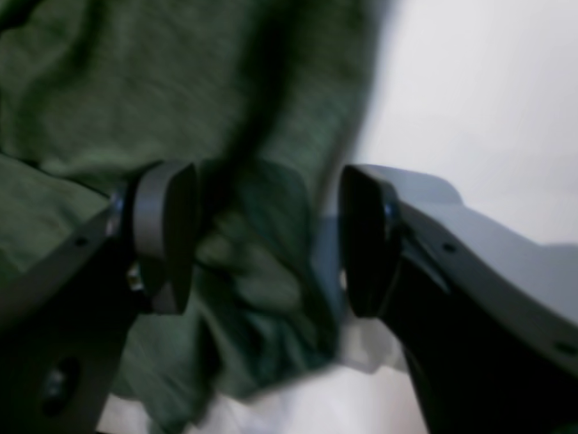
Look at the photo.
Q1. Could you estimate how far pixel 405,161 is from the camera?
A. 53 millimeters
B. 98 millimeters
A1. B. 98 millimeters

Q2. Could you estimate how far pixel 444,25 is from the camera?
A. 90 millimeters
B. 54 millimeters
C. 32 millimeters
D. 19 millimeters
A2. A. 90 millimeters

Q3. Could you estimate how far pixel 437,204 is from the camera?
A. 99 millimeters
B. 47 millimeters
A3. A. 99 millimeters

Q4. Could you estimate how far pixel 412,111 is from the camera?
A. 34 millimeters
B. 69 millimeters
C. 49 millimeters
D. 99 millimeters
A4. D. 99 millimeters

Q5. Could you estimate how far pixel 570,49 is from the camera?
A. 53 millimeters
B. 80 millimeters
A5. B. 80 millimeters

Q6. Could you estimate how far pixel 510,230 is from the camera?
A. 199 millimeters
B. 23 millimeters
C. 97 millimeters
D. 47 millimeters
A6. C. 97 millimeters

